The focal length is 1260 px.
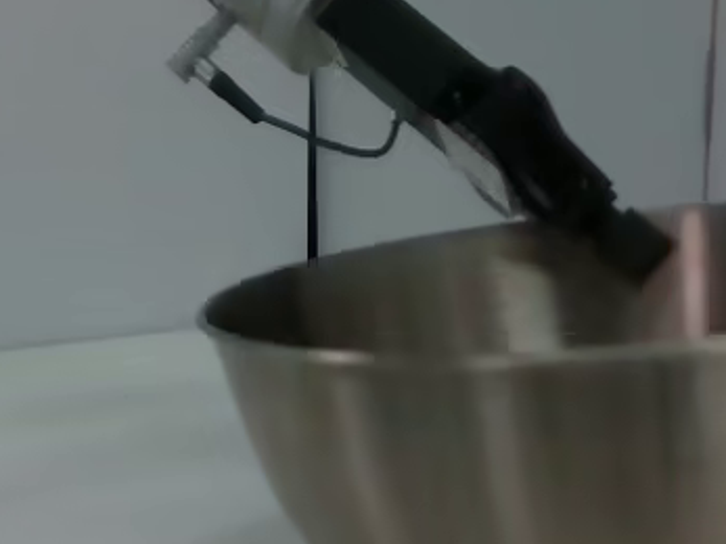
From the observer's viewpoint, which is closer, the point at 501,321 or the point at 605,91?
the point at 501,321

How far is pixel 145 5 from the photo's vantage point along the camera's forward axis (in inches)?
36.31

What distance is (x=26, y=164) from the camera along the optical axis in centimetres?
87.6

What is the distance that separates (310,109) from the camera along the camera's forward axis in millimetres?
1025

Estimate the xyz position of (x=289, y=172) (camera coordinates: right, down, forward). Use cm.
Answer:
(-5.9, -8.0, 101.9)

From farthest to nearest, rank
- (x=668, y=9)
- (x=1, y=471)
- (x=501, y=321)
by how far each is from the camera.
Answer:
(x=668, y=9) > (x=1, y=471) > (x=501, y=321)

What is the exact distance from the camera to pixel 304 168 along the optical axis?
3.368 ft

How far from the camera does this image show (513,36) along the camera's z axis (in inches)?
33.50

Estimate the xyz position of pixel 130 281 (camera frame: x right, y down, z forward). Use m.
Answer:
(-0.174, 0.007, 0.937)

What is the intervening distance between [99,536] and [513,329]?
0.184m

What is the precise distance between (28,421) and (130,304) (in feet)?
0.864

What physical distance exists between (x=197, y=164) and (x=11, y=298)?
179 mm

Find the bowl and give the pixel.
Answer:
(576, 429)

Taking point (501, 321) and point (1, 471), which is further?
point (1, 471)

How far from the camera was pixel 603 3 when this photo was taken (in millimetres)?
788

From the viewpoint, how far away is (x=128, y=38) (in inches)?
36.07

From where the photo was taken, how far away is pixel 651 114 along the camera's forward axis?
30.03 inches
